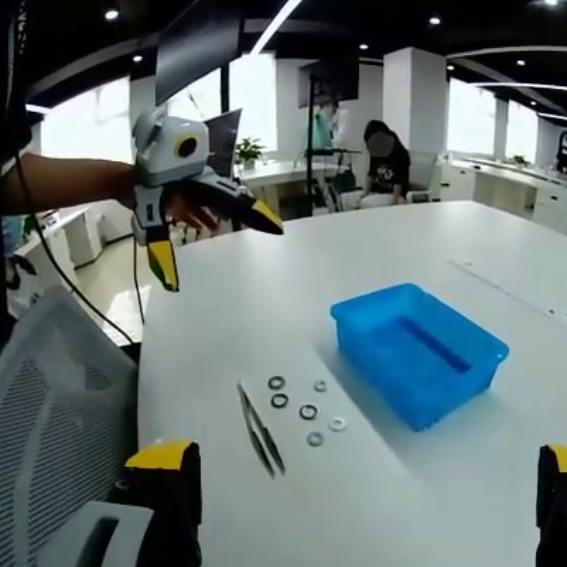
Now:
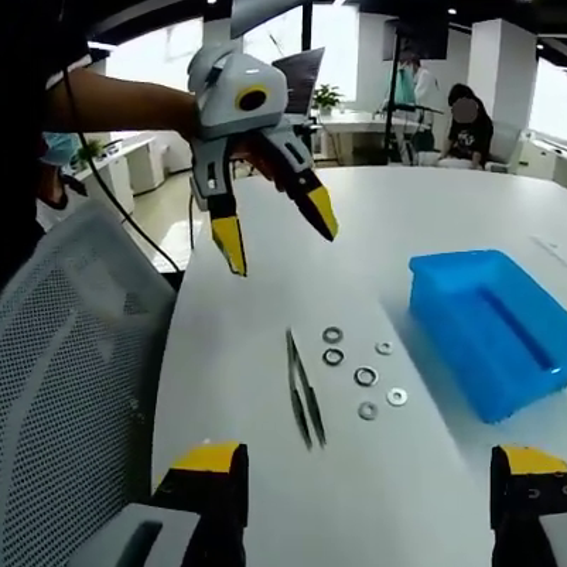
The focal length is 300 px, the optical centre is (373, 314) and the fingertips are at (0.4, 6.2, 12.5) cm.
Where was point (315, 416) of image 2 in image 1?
[272, 450]
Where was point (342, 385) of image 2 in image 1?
[291, 421]
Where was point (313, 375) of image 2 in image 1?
[265, 417]
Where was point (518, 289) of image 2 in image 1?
[430, 313]
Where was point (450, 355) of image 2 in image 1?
[378, 381]
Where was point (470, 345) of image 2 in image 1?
[391, 371]
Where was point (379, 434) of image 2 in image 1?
[327, 457]
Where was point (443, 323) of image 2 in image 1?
[366, 356]
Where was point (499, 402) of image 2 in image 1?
[424, 412]
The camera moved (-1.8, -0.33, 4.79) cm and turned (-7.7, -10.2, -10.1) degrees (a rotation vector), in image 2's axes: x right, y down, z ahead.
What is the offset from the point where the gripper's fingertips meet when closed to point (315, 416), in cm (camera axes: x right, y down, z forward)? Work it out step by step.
Same point in image 1: (272, 450)
Lens distortion: too large to triangulate
Depth by eye ≈ 21.1 cm
Right of the camera ≈ -4.3 cm
Down from the camera ≈ 7.5 cm
From the fingertips = (right, down, depth) - fingertips = (-4.3, 7.5, 21.1) - (0.4, 6.2, 12.5) = (-4.7, 1.3, 8.6) cm
If I closed now, would that point be between the fingertips? no
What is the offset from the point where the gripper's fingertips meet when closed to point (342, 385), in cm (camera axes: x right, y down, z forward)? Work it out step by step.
Same point in image 1: (291, 421)
Lens distortion: too large to triangulate
Depth by eye ≈ 23.4 cm
Right of the camera = (x - centre x) · depth / focal length = (342 - 373) · 23.4 / 300 = -2.4 cm
Down from the camera = (y - centre y) · depth / focal length = (385 - 314) · 23.4 / 300 = 5.5 cm
From the fingertips = (right, down, depth) - fingertips = (-2.4, 5.5, 23.4) - (0.4, 6.2, 12.5) = (-2.8, -0.7, 10.9) cm
If I closed now, would that point be between the fingertips? no
